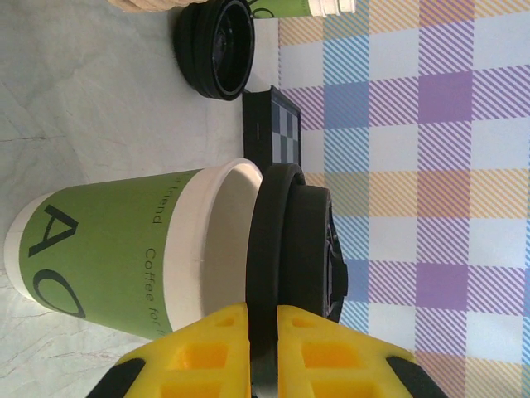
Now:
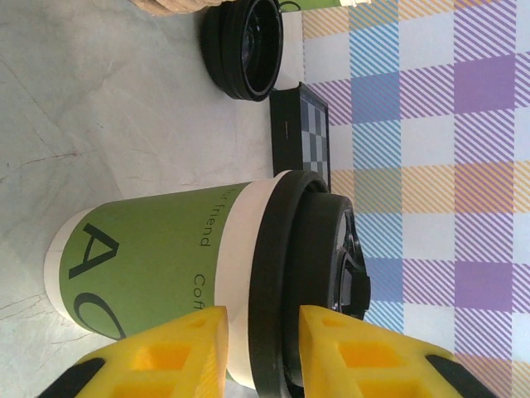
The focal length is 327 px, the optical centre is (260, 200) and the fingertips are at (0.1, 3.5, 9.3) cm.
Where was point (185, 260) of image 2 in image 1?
[139, 237]
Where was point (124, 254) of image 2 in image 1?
[83, 232]
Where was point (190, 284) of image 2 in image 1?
[143, 258]
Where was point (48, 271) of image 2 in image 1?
[8, 250]
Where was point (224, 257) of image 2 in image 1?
[173, 231]
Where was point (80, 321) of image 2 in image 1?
[39, 297]
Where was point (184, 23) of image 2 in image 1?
[157, 22]
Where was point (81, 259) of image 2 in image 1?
[41, 237]
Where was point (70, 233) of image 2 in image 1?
[32, 214]
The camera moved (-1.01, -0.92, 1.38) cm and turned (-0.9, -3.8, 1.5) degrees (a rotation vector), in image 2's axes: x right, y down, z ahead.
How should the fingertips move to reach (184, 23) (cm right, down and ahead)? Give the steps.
In image 1: (157, 22)
Lens distortion: small
Corrected for the turn = (157, 22) rotated by (0.9, 3.8, -1.5) degrees = (175, 21)
Parallax in x = 175 - 184 = -9 px, too small to triangulate
Estimated depth ≈ 24.7 cm
Right of the camera = (x - centre x) · depth / focal length = (184 - 260) · 24.7 / 327 = -5.7 cm
Down from the camera = (y - centre y) · depth / focal length = (23 - 200) · 24.7 / 327 = -13.4 cm
Offset = (right, down, depth) - fingertips = (-5.7, -13.4, 24.7) - (0.1, 3.5, 9.3) = (-5.8, -16.9, 15.4) cm
Between the fingers? no
